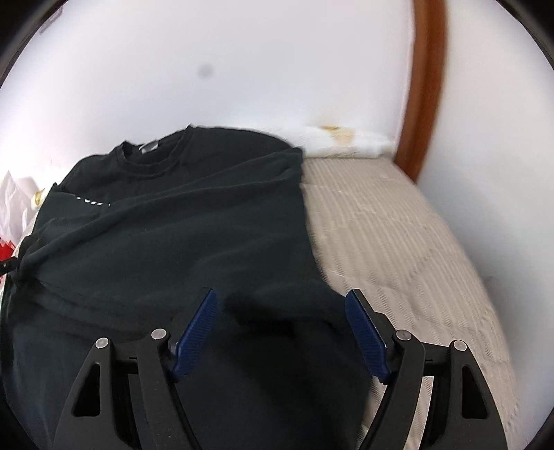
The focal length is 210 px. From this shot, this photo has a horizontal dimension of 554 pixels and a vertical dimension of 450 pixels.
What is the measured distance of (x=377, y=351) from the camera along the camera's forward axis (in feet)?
0.22

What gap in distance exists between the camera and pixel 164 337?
65 mm

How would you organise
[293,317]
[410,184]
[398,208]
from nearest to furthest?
[293,317] → [398,208] → [410,184]

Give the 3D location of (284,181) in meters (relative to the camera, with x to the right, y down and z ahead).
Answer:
(0.005, -0.070, 0.258)

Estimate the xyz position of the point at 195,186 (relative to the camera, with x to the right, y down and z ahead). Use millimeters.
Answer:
(-108, -67, 253)

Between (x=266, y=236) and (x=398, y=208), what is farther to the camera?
(x=398, y=208)

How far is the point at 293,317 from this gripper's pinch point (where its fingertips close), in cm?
2.1

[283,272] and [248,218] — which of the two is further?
[248,218]

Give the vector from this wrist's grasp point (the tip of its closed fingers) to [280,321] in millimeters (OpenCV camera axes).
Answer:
(-2, 20, 13)

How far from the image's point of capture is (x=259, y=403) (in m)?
0.10

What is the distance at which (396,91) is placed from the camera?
35.3 cm

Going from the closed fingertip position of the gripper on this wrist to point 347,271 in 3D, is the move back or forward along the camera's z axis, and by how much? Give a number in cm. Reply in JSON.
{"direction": "forward", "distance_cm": 5.2}

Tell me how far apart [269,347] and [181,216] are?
6.20 inches

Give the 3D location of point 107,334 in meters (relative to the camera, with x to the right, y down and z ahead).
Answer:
(-0.142, 0.078, 0.121)

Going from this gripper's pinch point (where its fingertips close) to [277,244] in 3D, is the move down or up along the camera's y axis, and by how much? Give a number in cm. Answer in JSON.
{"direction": "up", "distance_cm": 3.2}

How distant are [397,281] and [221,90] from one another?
41.8 cm

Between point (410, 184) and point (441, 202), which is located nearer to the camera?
point (410, 184)

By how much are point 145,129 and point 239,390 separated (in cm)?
47.2

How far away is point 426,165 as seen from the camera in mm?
382

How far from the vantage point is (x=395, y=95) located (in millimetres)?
358

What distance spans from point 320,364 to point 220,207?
0.18 m

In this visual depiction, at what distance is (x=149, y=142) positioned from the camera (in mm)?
321

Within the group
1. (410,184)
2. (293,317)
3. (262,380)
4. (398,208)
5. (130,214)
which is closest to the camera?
(262,380)

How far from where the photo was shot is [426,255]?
199 mm

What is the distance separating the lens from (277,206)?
228 millimetres

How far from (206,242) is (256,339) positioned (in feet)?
0.31

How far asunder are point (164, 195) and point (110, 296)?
0.470 feet
